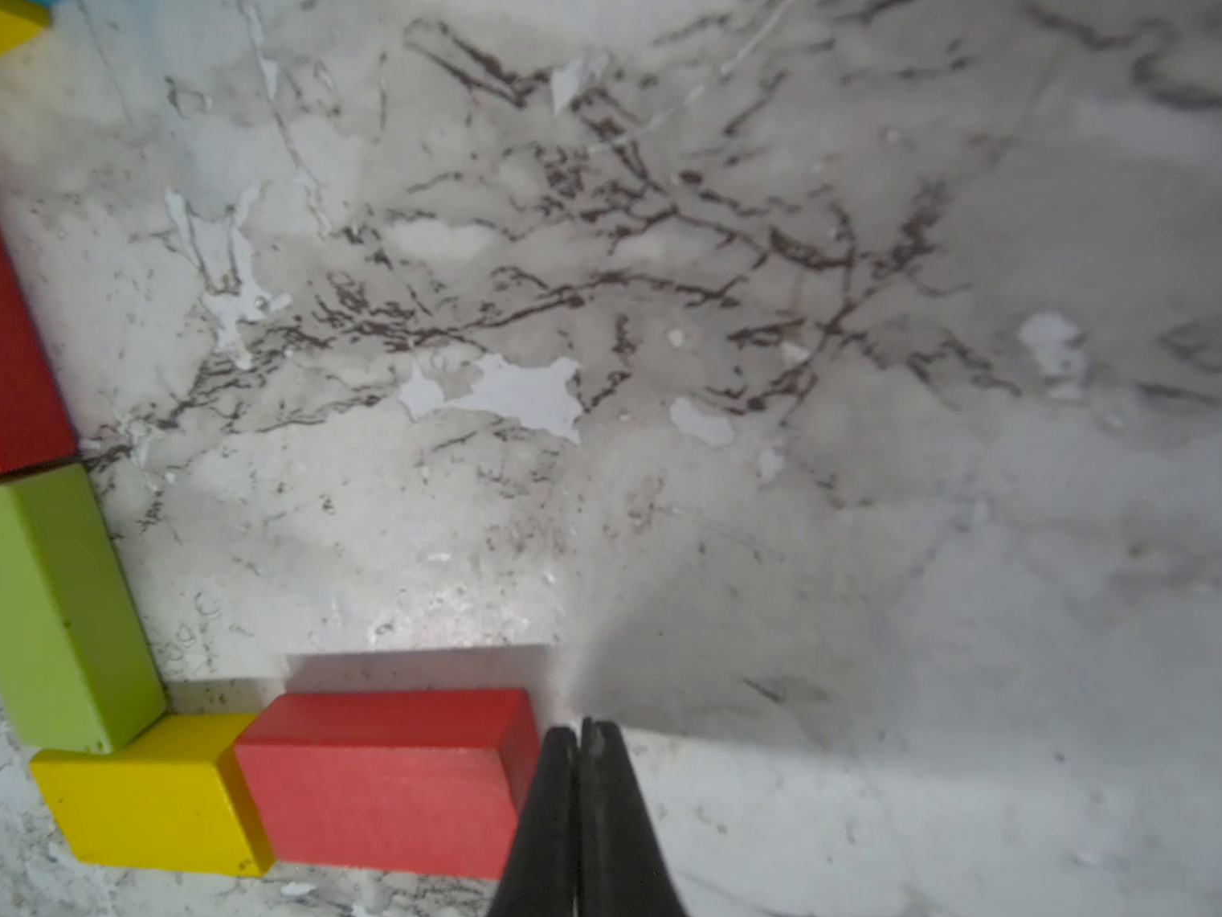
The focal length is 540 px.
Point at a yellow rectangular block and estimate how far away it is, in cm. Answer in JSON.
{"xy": [142, 796], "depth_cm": 12.2}
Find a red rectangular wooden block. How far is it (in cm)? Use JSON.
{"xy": [385, 779], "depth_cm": 10.4}
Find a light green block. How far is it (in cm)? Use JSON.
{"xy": [34, 609], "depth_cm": 11.3}
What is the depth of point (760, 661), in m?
0.094
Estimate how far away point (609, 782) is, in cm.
7.9
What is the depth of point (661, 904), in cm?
6.0
